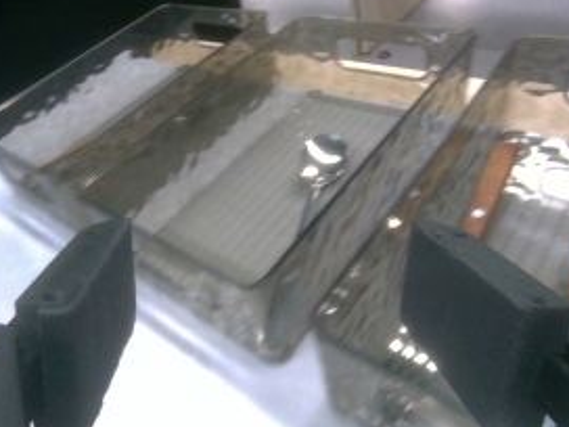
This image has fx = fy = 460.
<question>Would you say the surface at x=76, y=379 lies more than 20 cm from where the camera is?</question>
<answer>No</answer>
